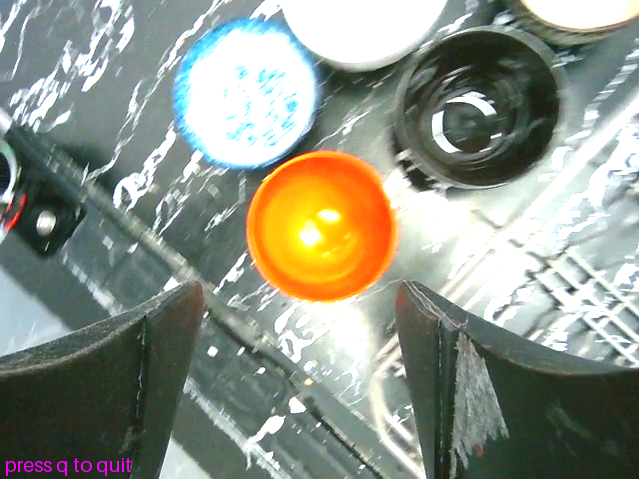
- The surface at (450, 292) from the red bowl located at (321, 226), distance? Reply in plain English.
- Straight-line distance, the surface at (450, 292) to the red bowl located at (321, 226): 124 millimetres.
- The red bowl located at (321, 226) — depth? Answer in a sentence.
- The distance between the lens and the red bowl located at (321, 226) is 325 millimetres.
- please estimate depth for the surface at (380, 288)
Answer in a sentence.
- From the lens, the surface at (380, 288) is about 344 millimetres away.
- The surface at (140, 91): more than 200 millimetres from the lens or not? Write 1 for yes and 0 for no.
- 1
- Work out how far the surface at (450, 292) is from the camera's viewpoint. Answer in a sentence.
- From the viewpoint of this photo, the surface at (450, 292) is 334 millimetres away.
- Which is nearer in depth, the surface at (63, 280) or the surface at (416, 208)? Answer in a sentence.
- Measured from the camera, the closer of the surface at (63, 280) and the surface at (416, 208) is the surface at (416, 208).
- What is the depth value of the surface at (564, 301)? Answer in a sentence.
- The distance from the camera to the surface at (564, 301) is 319 millimetres.
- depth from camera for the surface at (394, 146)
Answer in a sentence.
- Along the camera's viewing axis, the surface at (394, 146) is 338 millimetres out.
